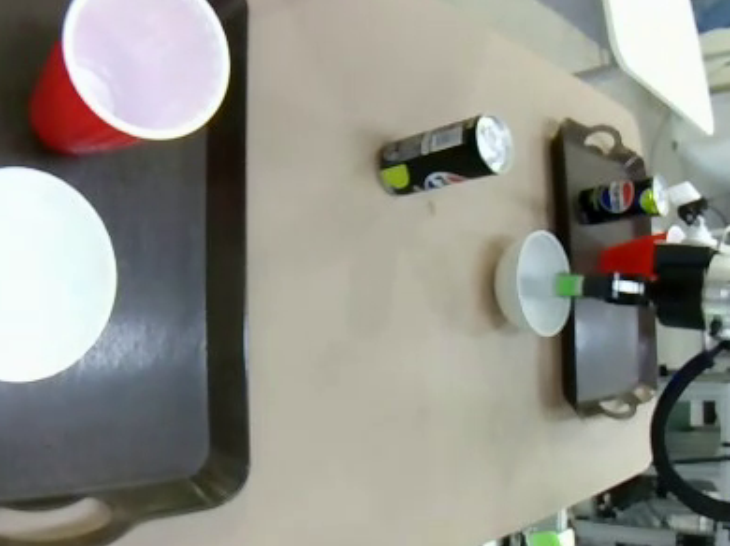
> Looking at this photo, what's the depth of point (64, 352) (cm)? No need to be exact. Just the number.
35
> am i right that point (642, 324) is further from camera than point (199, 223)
Yes
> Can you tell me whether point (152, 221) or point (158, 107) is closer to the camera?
point (158, 107)
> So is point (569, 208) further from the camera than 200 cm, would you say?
No
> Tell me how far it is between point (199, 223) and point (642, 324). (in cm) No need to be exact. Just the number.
78
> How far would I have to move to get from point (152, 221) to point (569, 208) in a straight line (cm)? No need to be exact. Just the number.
57
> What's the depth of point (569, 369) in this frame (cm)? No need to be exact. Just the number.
86
